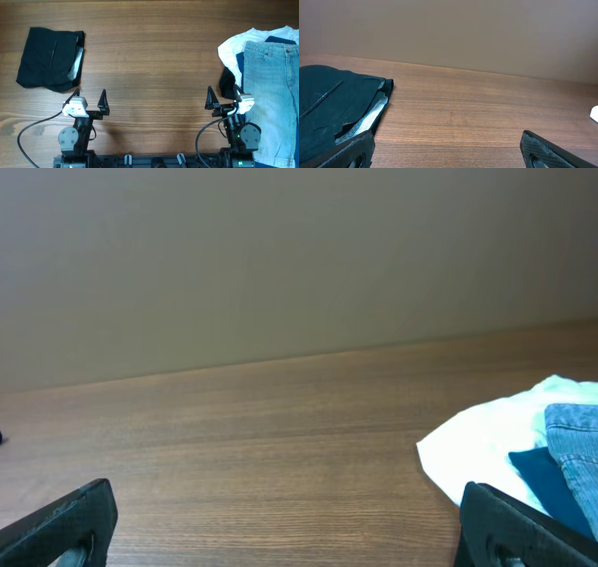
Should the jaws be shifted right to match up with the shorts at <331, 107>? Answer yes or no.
No.
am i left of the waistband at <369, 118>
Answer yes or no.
No.
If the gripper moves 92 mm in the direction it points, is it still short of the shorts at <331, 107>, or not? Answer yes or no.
Yes.
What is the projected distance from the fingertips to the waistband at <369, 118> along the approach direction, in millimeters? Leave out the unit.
166
